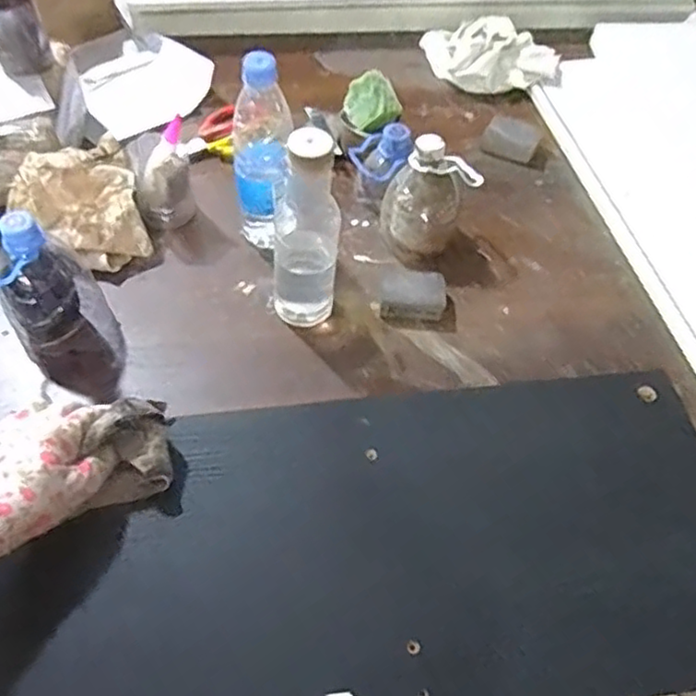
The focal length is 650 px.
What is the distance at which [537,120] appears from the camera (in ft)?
2.97

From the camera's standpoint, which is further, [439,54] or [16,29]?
[439,54]

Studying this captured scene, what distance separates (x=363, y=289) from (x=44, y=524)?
1.404 feet

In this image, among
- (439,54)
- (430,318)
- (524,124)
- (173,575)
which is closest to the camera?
(173,575)

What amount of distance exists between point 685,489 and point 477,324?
274 millimetres

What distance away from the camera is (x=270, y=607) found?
0.48m

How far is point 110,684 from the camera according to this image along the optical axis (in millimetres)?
426

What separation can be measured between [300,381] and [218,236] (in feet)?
0.78

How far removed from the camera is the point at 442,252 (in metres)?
0.78

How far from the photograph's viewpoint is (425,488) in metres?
0.54

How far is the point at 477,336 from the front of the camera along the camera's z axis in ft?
2.40

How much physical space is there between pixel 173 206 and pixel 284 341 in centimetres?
22.6

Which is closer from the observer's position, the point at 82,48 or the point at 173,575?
the point at 173,575

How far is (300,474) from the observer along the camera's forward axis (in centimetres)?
53.7

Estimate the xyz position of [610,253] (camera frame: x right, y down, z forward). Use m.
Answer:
(0.303, -0.102, 0.815)

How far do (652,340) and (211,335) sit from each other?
18.66 inches

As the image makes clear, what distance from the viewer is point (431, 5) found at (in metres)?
1.05

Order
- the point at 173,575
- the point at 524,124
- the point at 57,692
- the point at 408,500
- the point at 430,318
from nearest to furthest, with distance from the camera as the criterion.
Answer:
1. the point at 57,692
2. the point at 173,575
3. the point at 408,500
4. the point at 430,318
5. the point at 524,124

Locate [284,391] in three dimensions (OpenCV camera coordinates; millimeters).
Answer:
(-67, 48, 653)

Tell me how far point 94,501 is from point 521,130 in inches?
27.77

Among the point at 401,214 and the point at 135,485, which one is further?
the point at 401,214

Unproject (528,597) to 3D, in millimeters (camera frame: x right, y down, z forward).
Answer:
(136, 193, 492)

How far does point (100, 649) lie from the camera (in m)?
0.44
